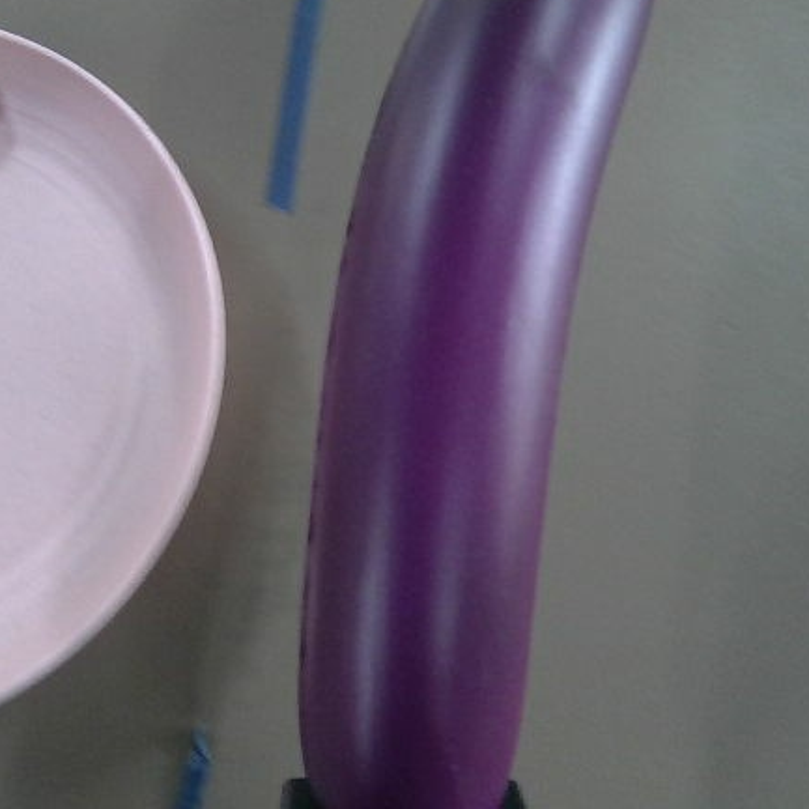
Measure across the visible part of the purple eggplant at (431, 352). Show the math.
Actual size ≈ 2.9 cm
Opposite edges: (330, 336), (562, 374)
Size in pixels = √((562 − 330)² + (374 − 336)²) = 235 px
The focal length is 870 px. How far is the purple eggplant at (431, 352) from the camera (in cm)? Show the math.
Depth = focal length × actual size ÷ size in pixels = 870 × 2.9 ÷ 235 = 10.7 cm
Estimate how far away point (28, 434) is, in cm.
27.0
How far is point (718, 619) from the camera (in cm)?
26.0
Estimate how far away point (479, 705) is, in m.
0.10
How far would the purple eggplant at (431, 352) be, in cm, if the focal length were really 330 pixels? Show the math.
Depth = focal length × actual size ÷ size in pixels = 330 × 2.9 ÷ 235 = 4.1 cm
